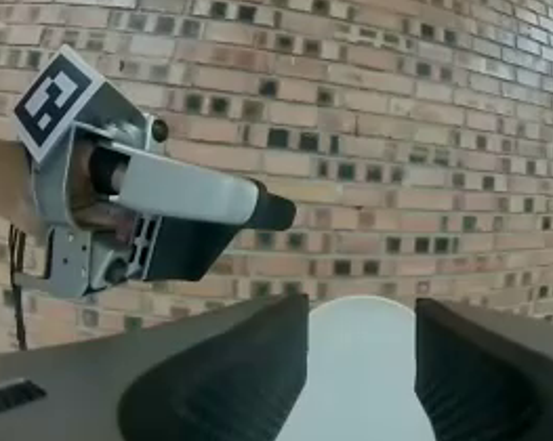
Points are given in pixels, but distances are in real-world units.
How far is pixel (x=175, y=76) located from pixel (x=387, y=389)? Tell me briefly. The 3D distance between pixel (x=175, y=76) and pixel (x=387, y=389) comes to 33.4 inches.
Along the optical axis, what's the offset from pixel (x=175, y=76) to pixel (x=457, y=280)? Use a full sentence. The camera's distance to pixel (x=457, y=280) is greater than its distance to pixel (x=175, y=76) by 4.7 inches.
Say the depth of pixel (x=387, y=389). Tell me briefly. The camera sees pixel (x=387, y=389) at a depth of 25.2 inches.
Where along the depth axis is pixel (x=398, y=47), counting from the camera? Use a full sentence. Relative to the camera, pixel (x=398, y=47) sits at a depth of 28.3 inches.
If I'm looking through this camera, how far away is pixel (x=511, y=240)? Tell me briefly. Looking through the camera, pixel (x=511, y=240) is about 32.6 inches away.
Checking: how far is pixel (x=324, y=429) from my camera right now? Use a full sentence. In this image, the depth of pixel (x=324, y=429) is roughly 25.6 inches.
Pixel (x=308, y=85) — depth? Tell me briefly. Along the camera's viewing axis, pixel (x=308, y=85) is 28.7 inches out.
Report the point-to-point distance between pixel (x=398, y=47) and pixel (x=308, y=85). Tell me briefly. The straight-line distance between pixel (x=398, y=47) and pixel (x=308, y=85) is 11.1 inches.
